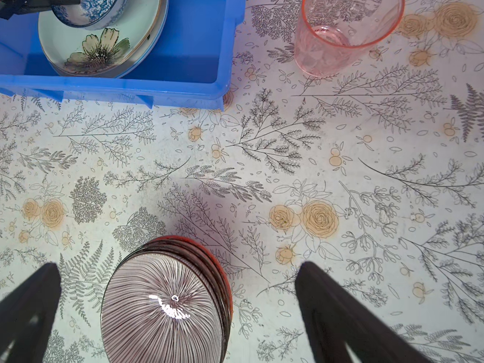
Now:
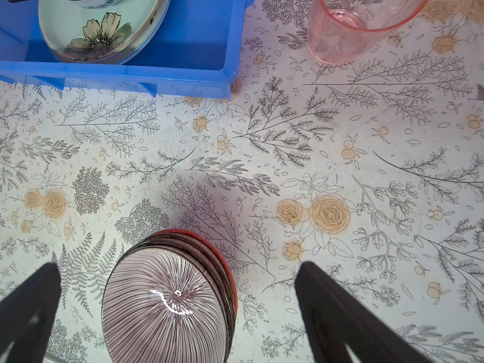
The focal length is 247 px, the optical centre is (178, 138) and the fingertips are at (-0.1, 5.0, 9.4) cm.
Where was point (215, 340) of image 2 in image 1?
[211, 343]
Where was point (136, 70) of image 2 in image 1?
[133, 83]
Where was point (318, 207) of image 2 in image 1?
[308, 212]
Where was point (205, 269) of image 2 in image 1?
[201, 273]
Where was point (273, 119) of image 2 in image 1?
[264, 129]
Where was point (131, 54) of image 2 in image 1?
[129, 68]
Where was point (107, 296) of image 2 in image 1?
[106, 302]
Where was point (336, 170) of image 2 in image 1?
[325, 176]
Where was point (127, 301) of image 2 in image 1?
[126, 307]
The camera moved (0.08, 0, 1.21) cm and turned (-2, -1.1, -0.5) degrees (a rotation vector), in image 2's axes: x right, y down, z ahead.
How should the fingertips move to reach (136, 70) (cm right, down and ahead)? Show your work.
Same point in image 1: (133, 83)
Lens distortion: small
With the camera's turn undone = (133, 83) rotated by (2, 1.1, 0.5) degrees = (138, 74)
Disparity in y = 74 - 70 = 4 px, too small to triangulate
Estimated depth ≈ 24.4 cm
Right of the camera ≈ -4.2 cm
Down from the camera ≈ -6.3 cm
From the fingertips = (right, down, depth) - fingertips = (-4.2, -6.3, 24.4) - (-0.1, 5.0, 9.4) = (-4.1, -11.3, 15.0) cm
Would closing now pinch that exact spot? no
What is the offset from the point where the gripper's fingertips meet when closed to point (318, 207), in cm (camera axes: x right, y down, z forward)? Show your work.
Same point in image 1: (308, 212)
Lens distortion: small
With the camera's turn undone = (308, 212) rotated by (2, 1.1, 0.5) degrees = (312, 205)
Disparity in x = 312 - 318 = -6 px, too small to triangulate
Estimated depth ≈ 27.4 cm
Right of the camera ≈ 15.6 cm
Down from the camera ≈ 7.2 cm
From the fingertips = (right, down, depth) - fingertips = (15.6, 7.2, 27.4) - (-0.1, 5.0, 9.4) = (15.7, 2.2, 18.0) cm
Would closing now pinch that exact spot? no
